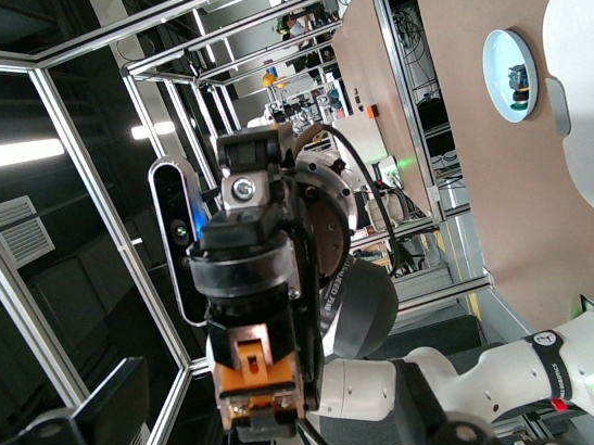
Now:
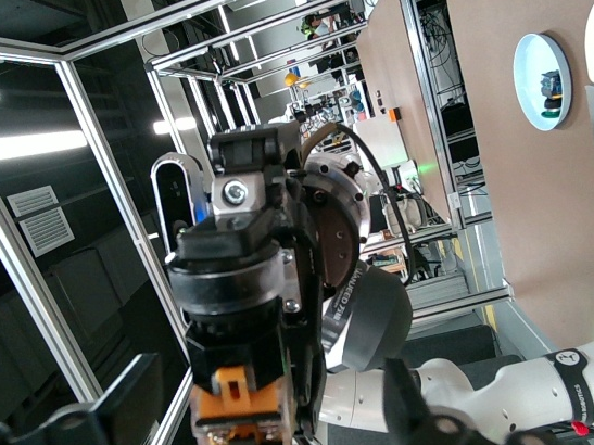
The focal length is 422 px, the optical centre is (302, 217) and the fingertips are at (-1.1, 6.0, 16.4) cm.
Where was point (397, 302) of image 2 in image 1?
[384, 291]
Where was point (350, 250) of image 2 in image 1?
[341, 241]
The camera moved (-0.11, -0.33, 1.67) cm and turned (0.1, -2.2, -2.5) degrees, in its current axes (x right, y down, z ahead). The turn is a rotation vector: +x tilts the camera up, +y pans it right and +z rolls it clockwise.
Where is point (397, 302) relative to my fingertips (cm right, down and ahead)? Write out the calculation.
Same point in image 1: (384, 291)
Lens distortion: small
Without the rotation = (384, 291) rotated by (-0.1, 2.2, 2.5) degrees = (398, 296)
Shift in y = 296 - 302 = -6 px, too small to triangulate
Depth: about 36.9 cm
Right of the camera = (x - centre x) * depth / focal length = (397 - 302) * 36.9 / 422 = 8.3 cm
Down from the camera = (y - centre y) * depth / focal length = (302 - 217) * 36.9 / 422 = 7.4 cm
From the fingertips = (right, down, depth) - fingertips = (8.3, 7.4, 36.9) - (-1.1, 6.0, 16.4) = (9.4, 1.4, 20.5) cm
Between the fingers? no
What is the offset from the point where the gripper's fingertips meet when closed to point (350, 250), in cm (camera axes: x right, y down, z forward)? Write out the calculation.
Same point in image 1: (341, 241)
Lens distortion: small
Without the rotation = (341, 241) rotated by (-0.1, 2.2, 2.5) degrees = (356, 244)
Shift in x = 356 - 350 = 6 px, too small to triangulate
Depth: about 27.6 cm
Right of the camera = (x - centre x) * depth / focal length = (350 - 302) * 27.6 / 422 = 3.1 cm
Down from the camera = (y - centre y) * depth / focal length = (250 - 217) * 27.6 / 422 = 2.2 cm
From the fingertips = (right, down, depth) - fingertips = (3.1, 2.2, 27.6) - (-1.1, 6.0, 16.4) = (4.2, -3.8, 11.2) cm
Between the fingers? no
